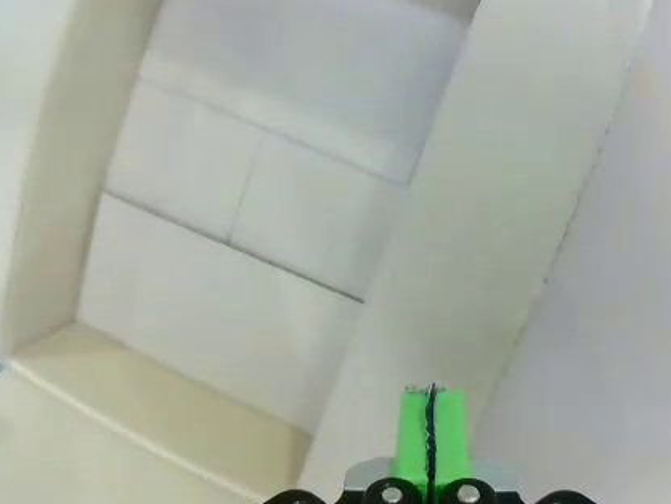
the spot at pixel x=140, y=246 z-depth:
46.3 centimeters
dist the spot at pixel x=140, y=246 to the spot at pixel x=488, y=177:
31.7 centimeters
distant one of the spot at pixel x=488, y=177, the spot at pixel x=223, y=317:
The spot at pixel x=223, y=317
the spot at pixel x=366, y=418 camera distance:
30.5 centimeters
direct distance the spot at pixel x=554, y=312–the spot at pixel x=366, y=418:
17.6 centimeters
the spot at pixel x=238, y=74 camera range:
42.0 centimeters
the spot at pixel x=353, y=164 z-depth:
41.2 centimeters
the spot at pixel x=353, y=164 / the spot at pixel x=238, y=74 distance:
11.2 centimeters
